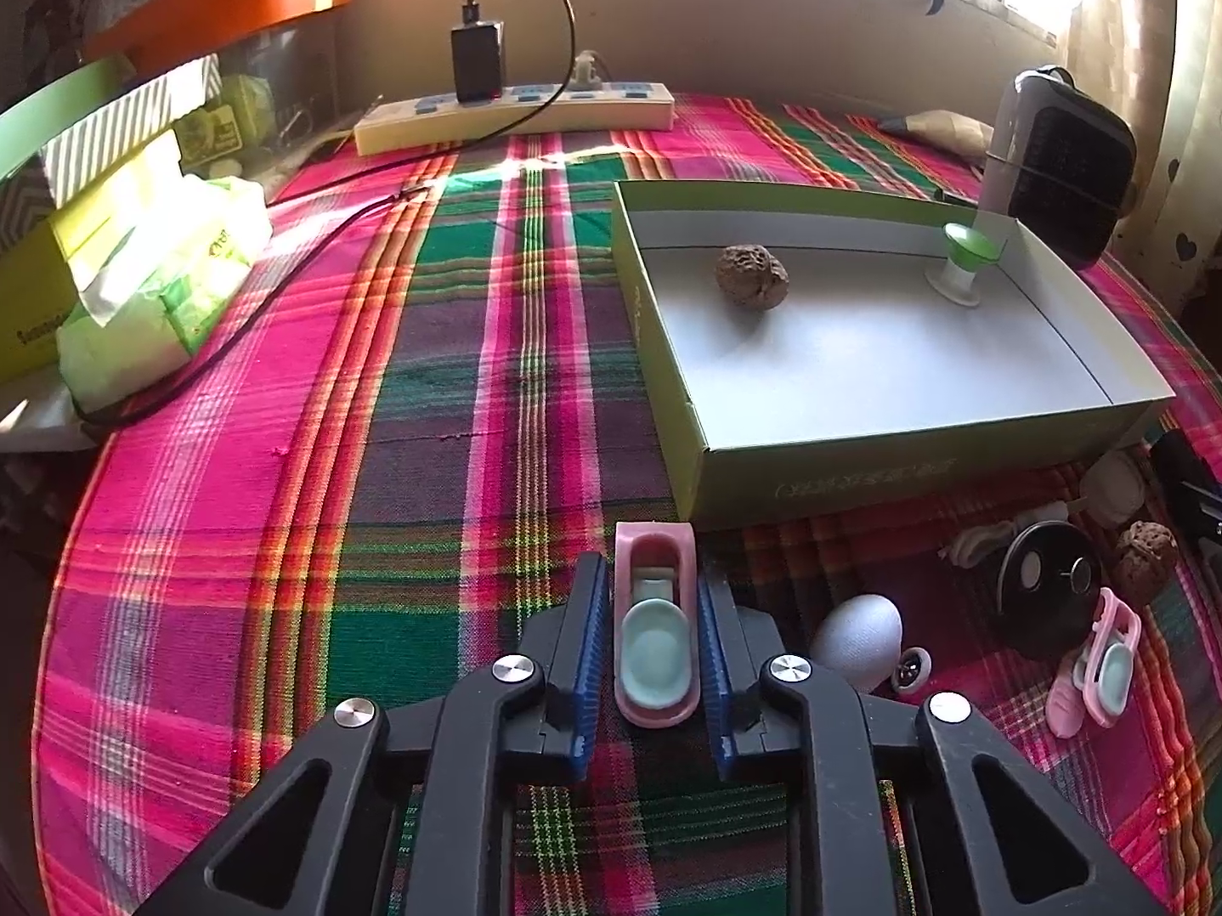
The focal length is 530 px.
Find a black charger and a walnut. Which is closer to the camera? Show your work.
Black charger: at (478, 61), depth ~ 31.1 cm
Walnut: at (750, 274), depth ~ 18.4 cm
Depths: 18.4 < 31.1
Closer to the camera: walnut
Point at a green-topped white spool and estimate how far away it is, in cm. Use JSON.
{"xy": [962, 256], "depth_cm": 21.0}
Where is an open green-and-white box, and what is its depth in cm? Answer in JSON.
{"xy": [902, 443], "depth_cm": 12.0}
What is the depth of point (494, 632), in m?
0.118
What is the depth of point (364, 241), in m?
0.230
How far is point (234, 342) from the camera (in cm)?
17.9
